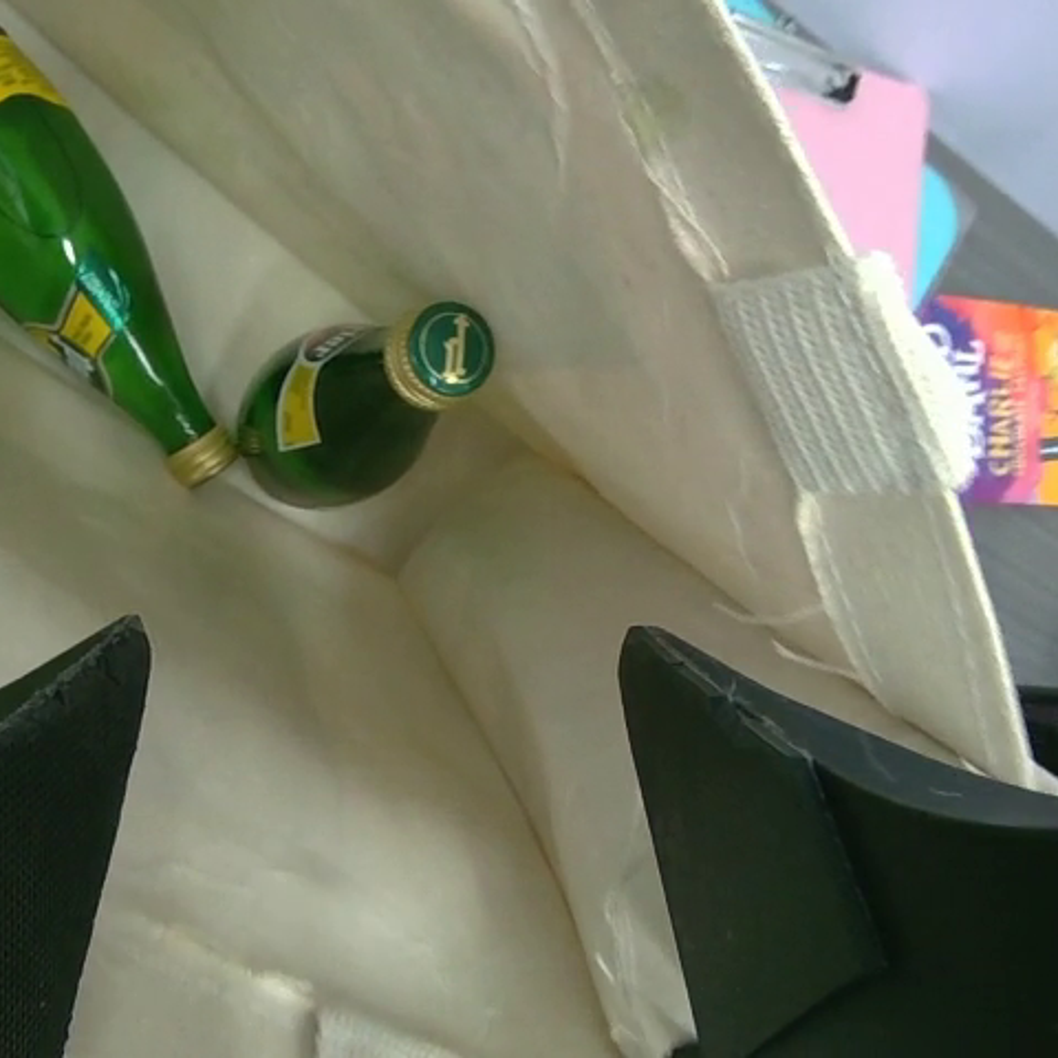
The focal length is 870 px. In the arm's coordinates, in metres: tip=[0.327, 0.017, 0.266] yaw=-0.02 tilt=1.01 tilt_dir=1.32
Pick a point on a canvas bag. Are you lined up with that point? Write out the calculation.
Canvas bag: pixel (646, 413)
Where the gripper would land if it went straight down: (203, 625)
Error right in the image ≈ 0.059 m
Error up in the image ≈ 0.046 m
Image right, in the arm's axes = (cos(yaw), sin(yaw)) = (cos(-0.02), sin(-0.02)) = (1.000, -0.020)
Image up, in the arm's axes = (-sin(yaw), cos(yaw)) = (0.020, 1.000)
Move = error right * image right + error up * image up = 0.059 * (1.000, -0.020) + 0.046 * (0.020, 1.000) = (0.060, 0.045) m
Target = tip + move = (0.327, 0.017) + (0.060, 0.045) = (0.387, 0.062) m
Distance to move = sqrt(0.060^2 + 0.045^2) = 0.075 m
Lined up (within 0.02 m)? 0.075 >= 0.02, so no
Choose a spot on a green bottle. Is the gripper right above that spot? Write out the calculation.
Green bottle: pixel (338, 417)
Where the gripper would land if it went straight down: (203, 625)
Error right in the image ≈ 0.025 m
Error up in the image ≈ 0.068 m
Image right, in the arm's axes = (cos(yaw), sin(yaw)) = (cos(-0.02), sin(-0.02)) = (1.000, -0.020)
Image up, in the arm's axes = (-sin(yaw), cos(yaw)) = (0.020, 1.000)
Move = error right * image right + error up * image up = 0.025 * (1.000, -0.020) + 0.068 * (0.020, 1.000) = (0.026, 0.068) m
Target = tip + move = (0.327, 0.017) + (0.026, 0.068) = (0.353, 0.085) m
Distance to move = sqrt(0.026^2 + 0.068^2) = 0.073 m
Lined up (within 0.02 m)? 0.073 >= 0.02, so no
